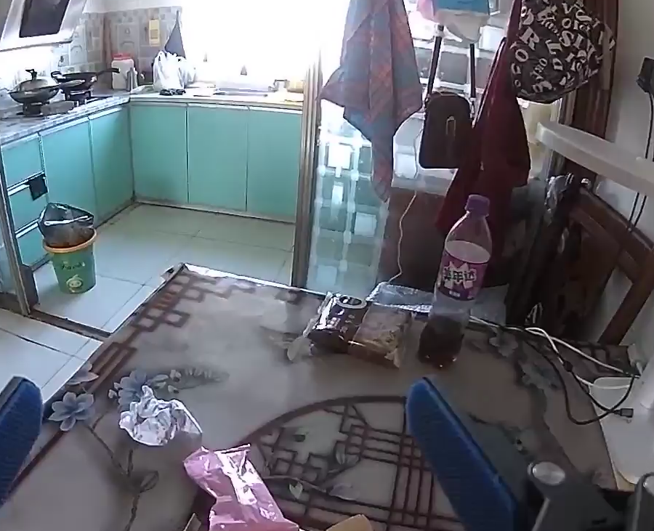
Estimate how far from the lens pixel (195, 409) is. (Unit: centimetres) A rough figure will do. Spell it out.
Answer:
fifty-two centimetres
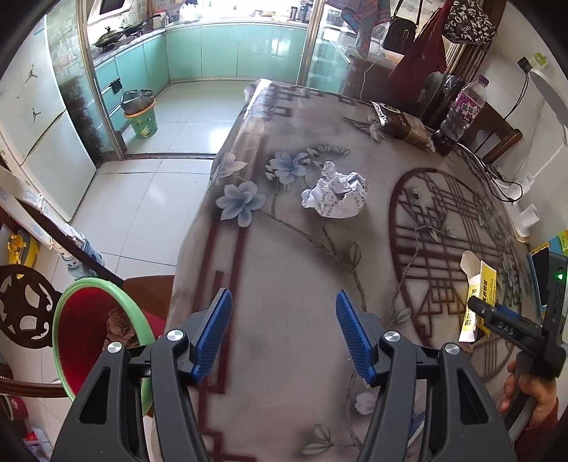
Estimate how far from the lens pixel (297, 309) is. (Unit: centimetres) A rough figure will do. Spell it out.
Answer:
twenty-one centimetres
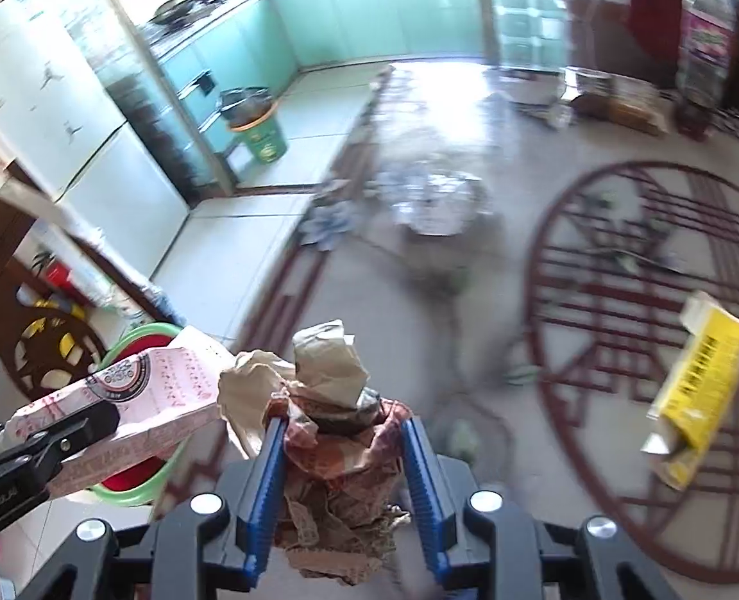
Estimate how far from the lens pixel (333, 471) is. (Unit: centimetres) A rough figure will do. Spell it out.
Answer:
ten centimetres
